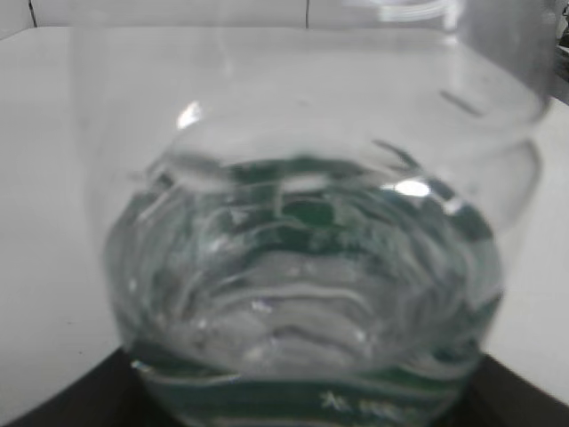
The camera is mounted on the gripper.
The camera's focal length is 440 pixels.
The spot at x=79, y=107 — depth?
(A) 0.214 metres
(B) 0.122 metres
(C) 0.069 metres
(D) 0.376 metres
D
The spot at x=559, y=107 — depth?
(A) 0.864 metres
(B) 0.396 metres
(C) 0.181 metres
B
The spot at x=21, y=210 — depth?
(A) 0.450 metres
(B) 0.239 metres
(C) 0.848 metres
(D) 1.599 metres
B
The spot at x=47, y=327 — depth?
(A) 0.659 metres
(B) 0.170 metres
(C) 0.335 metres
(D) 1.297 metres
B
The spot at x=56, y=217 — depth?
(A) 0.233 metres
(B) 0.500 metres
A
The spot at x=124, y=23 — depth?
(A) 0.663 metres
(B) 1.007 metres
A
